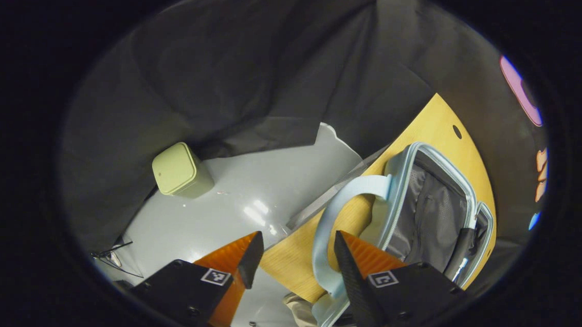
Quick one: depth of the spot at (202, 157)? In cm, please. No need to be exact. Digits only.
78
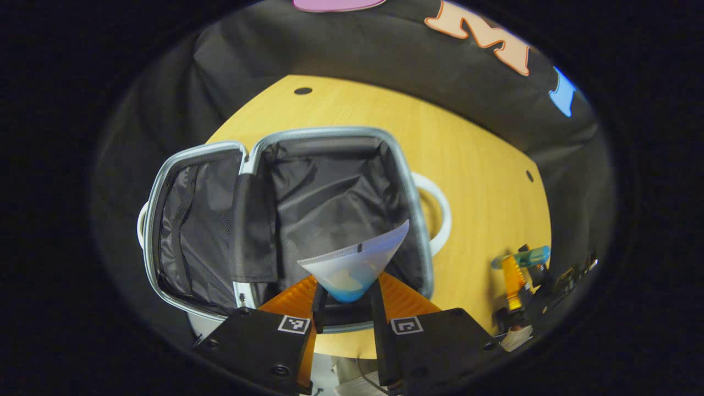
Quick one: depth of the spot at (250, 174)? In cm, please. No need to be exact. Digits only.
21
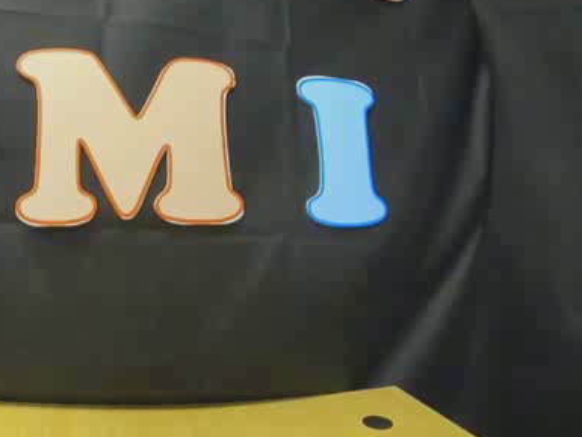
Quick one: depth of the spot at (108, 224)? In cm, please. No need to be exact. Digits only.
57
